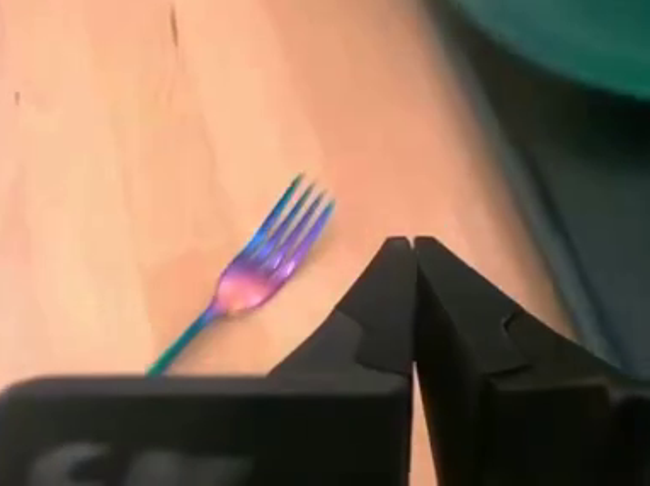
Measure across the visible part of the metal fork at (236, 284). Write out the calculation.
Physical size: about 2.3 cm
Edge pixels: (221, 273), (262, 304)
Size in pixels = sqrt((262 - 221)^2 + (304 - 273)^2) = 51 px
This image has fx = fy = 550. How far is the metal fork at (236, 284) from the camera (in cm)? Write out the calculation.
Distance = focal length * physical size / size in pixels = 550 * 2.3 / 51 = 24.8 cm
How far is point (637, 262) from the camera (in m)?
0.221
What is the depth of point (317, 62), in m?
0.270
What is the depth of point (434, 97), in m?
0.257
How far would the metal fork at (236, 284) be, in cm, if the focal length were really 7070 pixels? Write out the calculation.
Distance = focal length * physical size / size in pixels = 7070 * 2.3 / 51 = 318.8 cm
